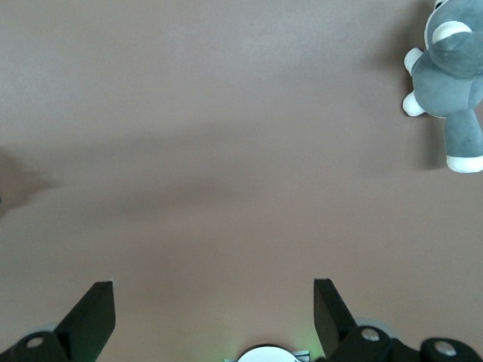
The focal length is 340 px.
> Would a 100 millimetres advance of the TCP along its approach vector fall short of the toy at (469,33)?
Yes.
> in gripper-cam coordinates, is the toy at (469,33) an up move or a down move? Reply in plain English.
The gripper should go up.
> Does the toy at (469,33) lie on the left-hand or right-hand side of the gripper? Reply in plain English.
Confirmed: right.
